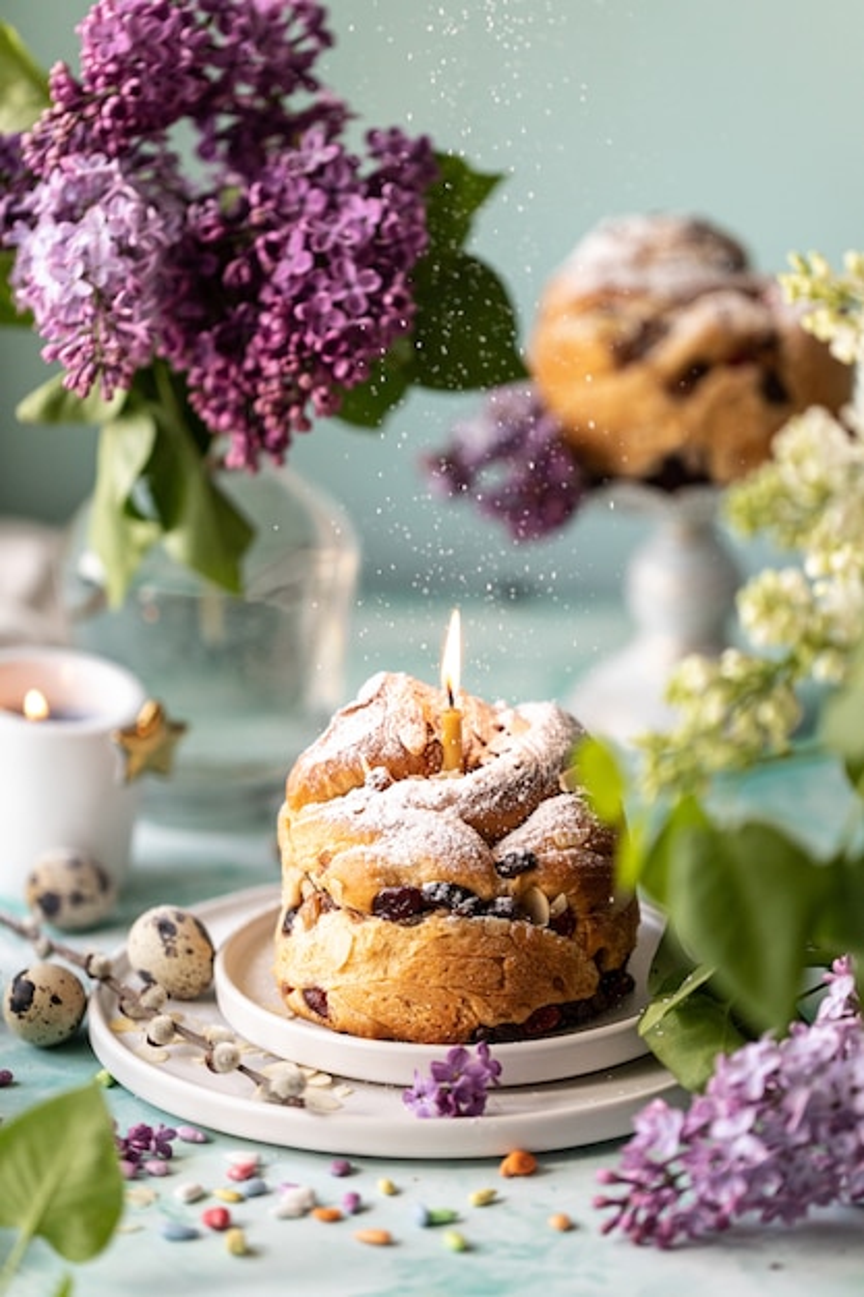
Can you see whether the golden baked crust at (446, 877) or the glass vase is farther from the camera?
glass vase

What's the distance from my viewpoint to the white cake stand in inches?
68.8

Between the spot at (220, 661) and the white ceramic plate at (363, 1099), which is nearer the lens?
white ceramic plate at (363, 1099)

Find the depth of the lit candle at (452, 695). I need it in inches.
43.7

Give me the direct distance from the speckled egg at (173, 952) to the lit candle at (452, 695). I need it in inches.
5.6

